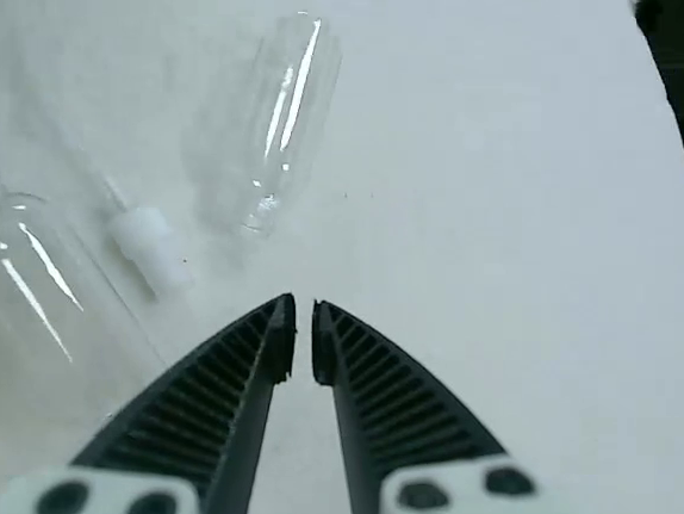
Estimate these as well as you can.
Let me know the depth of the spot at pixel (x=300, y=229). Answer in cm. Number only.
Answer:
27.8
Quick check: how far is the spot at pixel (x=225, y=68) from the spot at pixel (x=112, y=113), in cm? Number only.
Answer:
6.2
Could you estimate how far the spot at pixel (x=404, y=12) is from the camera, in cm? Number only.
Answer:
33.4
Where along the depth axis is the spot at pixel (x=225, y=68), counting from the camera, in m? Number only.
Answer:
0.278
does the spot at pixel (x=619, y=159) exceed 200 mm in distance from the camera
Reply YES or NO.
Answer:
YES
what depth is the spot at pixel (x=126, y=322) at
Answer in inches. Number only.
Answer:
9.5
